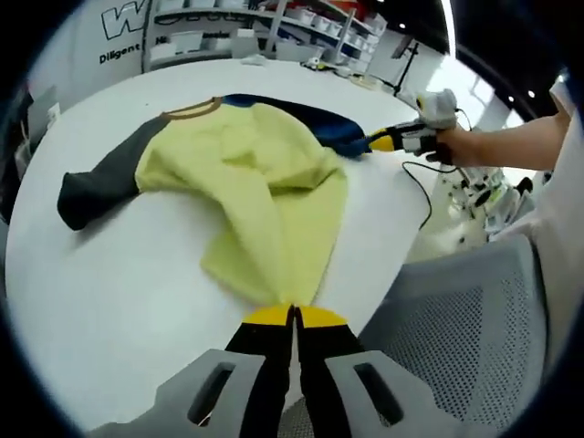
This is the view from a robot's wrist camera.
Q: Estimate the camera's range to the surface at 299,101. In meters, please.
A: About 0.457 m.
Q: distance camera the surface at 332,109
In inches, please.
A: About 18.9 in.
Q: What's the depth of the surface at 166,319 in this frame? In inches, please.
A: About 4.6 in.
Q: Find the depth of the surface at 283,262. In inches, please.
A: About 6.4 in.
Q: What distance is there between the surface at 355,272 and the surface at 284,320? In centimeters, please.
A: About 12.4 cm.
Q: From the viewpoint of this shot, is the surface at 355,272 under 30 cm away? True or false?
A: True.
